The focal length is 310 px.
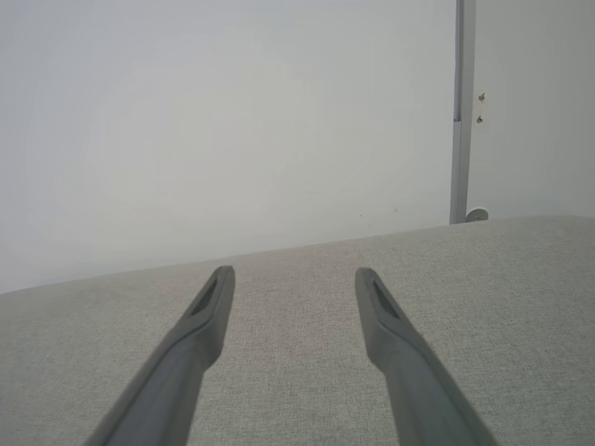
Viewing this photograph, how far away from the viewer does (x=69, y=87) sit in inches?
19.91

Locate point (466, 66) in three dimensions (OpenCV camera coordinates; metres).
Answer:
(0.276, -0.255, 0.500)

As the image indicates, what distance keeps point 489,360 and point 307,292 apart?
0.564 ft

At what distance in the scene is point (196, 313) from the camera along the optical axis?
87mm

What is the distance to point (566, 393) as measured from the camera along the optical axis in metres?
0.198

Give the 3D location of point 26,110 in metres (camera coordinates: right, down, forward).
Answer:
(-0.487, -0.203, 0.524)

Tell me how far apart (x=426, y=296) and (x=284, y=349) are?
14.3cm

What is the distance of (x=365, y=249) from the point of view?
1.295 feet

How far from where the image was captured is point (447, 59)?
477 millimetres

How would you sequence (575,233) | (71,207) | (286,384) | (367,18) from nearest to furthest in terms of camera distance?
(286,384) → (575,233) → (367,18) → (71,207)

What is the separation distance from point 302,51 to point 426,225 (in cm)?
38.6

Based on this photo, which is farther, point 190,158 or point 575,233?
point 190,158

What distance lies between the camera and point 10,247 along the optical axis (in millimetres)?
657

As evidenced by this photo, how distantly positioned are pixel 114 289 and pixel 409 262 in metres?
0.403

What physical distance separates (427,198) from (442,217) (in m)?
0.052

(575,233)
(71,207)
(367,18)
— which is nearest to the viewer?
(575,233)

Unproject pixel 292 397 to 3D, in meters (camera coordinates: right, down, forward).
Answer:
(-0.004, 0.132, 0.230)

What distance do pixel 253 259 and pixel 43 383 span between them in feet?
0.854

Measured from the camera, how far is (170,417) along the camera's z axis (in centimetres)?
6.5

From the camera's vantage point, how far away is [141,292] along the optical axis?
0.411 metres

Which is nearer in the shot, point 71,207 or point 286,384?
point 286,384

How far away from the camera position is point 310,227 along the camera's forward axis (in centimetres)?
61.1

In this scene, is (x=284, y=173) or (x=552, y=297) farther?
(x=284, y=173)
